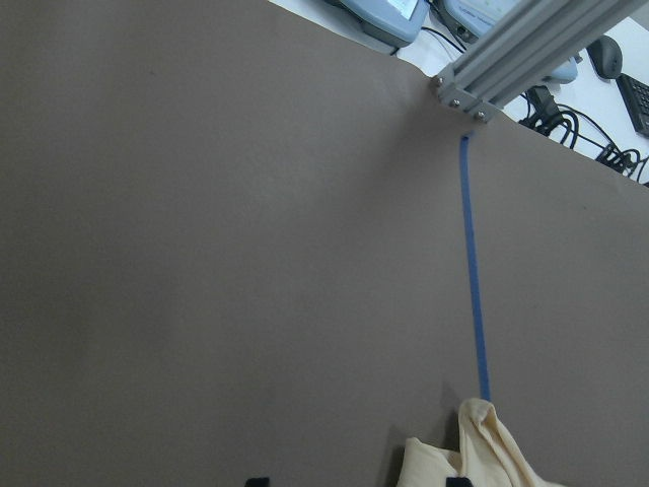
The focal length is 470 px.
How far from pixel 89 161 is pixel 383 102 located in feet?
0.82

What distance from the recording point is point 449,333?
13.74 inches

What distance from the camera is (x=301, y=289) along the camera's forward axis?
304mm

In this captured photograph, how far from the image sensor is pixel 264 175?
1.069ft

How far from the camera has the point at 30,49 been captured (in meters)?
0.28

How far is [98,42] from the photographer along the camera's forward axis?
30.4cm

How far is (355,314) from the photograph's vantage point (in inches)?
12.42

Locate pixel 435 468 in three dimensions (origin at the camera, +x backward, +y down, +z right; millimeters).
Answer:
(-294, 138, 69)

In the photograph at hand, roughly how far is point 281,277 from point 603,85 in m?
0.89

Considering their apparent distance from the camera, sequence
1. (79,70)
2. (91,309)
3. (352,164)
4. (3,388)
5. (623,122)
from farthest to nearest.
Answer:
(623,122) > (352,164) > (79,70) > (91,309) > (3,388)

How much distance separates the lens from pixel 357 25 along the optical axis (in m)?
0.55

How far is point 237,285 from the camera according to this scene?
0.933ft

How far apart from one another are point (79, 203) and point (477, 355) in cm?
28.6

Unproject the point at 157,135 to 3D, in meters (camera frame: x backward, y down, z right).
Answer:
(-0.298, -0.070, -0.106)

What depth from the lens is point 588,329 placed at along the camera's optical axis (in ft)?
1.41

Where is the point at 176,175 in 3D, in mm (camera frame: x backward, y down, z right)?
(-294, -44, -92)

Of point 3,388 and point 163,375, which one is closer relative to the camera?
point 3,388

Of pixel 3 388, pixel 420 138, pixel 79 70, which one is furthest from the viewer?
pixel 420 138

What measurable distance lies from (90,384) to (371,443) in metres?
0.16

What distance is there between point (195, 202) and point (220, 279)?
0.05m

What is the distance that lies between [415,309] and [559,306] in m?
0.17

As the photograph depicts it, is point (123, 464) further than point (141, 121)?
No

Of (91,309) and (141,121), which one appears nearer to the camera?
(91,309)
